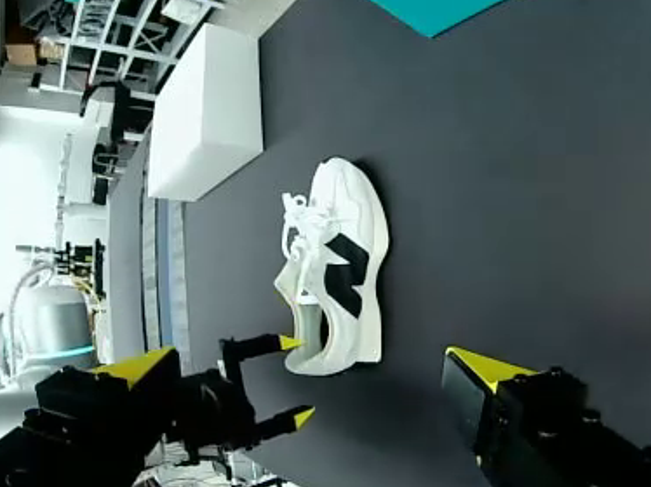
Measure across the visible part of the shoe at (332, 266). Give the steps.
Real size: about 28.1 cm
Opposite edges: (324, 374), (340, 159)
Size in the image = sqrt((340 - 324)^2 + (374 - 159)^2) = 216 px
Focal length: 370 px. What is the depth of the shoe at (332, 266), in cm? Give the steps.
Distance from the camera = focal length * real size / size in the image = 370 * 28.1 / 216 = 48.1 cm
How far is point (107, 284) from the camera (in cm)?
339.7
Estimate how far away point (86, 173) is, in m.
3.89
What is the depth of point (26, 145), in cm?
363.6
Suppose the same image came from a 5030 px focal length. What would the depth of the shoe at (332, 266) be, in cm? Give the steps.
Distance from the camera = focal length * real size / size in the image = 5030 * 28.1 / 216 = 654.4 cm
